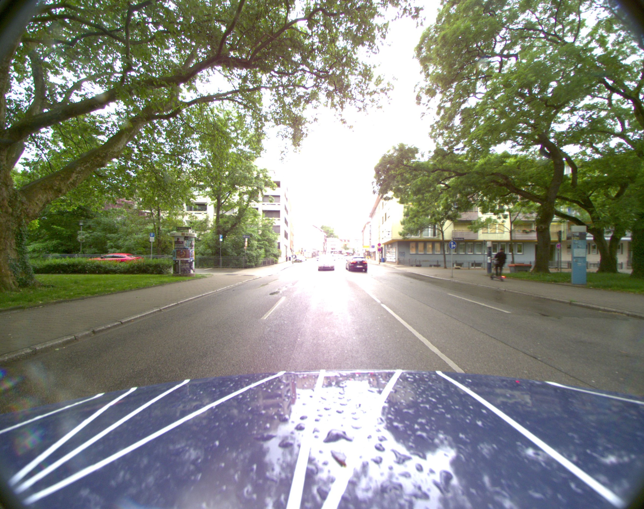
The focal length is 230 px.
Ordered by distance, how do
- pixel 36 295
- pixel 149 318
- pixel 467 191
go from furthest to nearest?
pixel 467 191 > pixel 36 295 > pixel 149 318

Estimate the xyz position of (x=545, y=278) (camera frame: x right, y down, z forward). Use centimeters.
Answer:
(1258, 123, 1277)

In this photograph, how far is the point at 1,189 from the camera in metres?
6.78

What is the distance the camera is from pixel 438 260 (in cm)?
3469

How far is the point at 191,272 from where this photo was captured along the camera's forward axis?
563 inches

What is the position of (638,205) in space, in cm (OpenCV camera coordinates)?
(1442, -236, 1035)

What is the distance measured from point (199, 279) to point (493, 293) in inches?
626

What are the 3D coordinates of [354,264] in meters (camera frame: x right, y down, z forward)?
(2.73, 0.62, 19.68)

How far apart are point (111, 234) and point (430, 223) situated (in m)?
38.5

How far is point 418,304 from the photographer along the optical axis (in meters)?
7.50

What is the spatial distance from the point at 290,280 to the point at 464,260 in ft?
102

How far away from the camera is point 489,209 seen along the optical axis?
80.8ft

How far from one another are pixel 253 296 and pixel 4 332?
19.9 feet

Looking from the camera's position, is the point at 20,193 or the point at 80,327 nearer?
the point at 80,327

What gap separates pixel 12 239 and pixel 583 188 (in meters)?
28.2

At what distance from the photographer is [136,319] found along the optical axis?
5934 mm

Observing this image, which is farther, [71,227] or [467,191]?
[71,227]

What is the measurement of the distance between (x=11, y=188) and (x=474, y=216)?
41.3 meters

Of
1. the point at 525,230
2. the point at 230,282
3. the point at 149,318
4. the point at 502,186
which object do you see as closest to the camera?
the point at 149,318

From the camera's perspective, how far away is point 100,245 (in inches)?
1136

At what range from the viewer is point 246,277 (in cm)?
1640

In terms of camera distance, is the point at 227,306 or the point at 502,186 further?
the point at 502,186

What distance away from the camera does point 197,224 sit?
33539 mm
